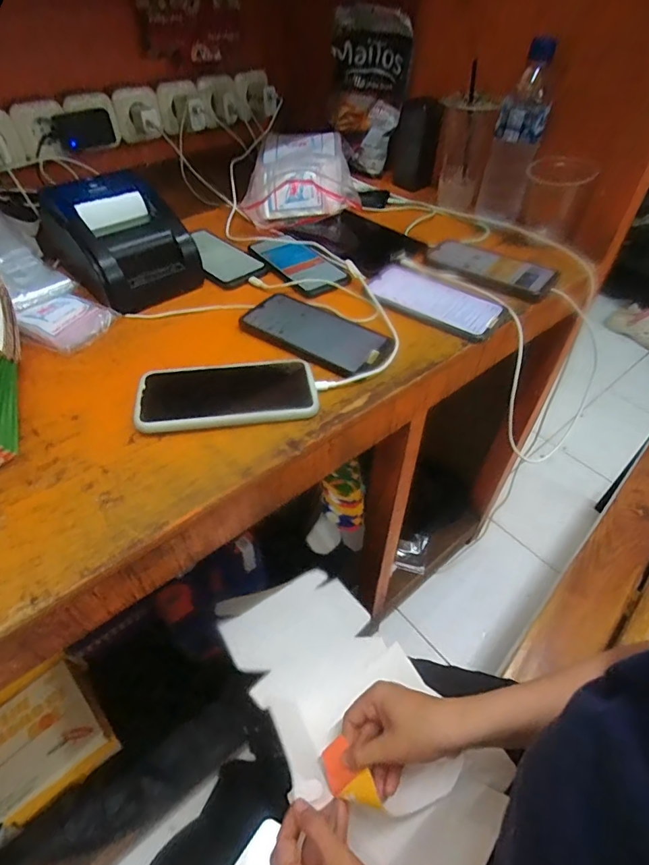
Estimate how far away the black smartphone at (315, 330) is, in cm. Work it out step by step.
Edges: (254, 307), (380, 364)
Physical span across the view: about 15.6 cm
Span in pixels = sqrt((380 - 254)^2 + (364 - 307)^2) = 138 px
Focal length: about 460 px
Distance from the camera = focal length * physical span / span in pixels = 460 * 15.6 / 138 = 52.0 cm
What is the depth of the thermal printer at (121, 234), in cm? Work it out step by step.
Edges: (39, 242), (195, 242)
Physical span across the view: about 19.8 cm
Span in pixels = 195 - 39 = 156 px
Distance from the camera = focal length * physical span / span in pixels = 460 * 19.8 / 156 = 58.4 cm
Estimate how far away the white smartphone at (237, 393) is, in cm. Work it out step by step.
Edges: (134, 407), (317, 390)
Physical span across the view: about 18.0 cm
Span in pixels = sqrt((317 - 134)^2 + (407 - 390)^2) = 184 px
Distance from the camera = focal length * physical span / span in pixels = 460 * 18.0 / 184 = 45.0 cm
